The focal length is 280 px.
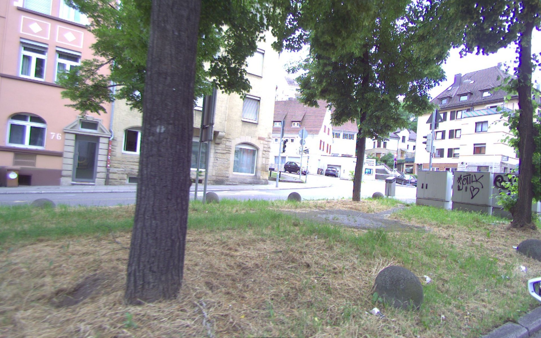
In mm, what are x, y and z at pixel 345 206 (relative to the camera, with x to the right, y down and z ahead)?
(2406, 1126, 9208)

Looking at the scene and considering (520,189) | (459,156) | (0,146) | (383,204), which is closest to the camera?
(520,189)

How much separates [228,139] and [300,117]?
30.7 m

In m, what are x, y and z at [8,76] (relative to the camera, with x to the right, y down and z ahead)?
(-12.42, -4.26, 13.06)

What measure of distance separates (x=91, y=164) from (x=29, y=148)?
8.73 ft

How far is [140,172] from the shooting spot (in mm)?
2360

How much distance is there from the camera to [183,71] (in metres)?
2.49

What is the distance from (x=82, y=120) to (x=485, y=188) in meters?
18.3

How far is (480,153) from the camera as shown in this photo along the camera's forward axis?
39.0 m

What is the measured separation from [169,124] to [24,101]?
1587cm

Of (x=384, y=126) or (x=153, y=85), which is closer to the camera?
(x=153, y=85)

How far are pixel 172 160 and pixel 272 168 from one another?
23.8m

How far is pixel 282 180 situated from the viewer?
902 inches

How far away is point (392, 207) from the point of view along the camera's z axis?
837cm

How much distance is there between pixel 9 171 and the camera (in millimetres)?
12705

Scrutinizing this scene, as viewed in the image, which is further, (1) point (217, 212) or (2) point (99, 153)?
(2) point (99, 153)

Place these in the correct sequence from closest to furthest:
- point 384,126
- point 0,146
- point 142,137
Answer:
point 142,137 < point 384,126 < point 0,146

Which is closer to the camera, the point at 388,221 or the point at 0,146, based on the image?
the point at 388,221

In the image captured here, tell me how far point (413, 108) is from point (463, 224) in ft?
12.2

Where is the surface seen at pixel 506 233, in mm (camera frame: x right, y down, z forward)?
(5033, 1303, 5976)

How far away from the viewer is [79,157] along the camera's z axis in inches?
584

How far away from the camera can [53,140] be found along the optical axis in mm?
13982

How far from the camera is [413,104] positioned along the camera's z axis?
8.74 m
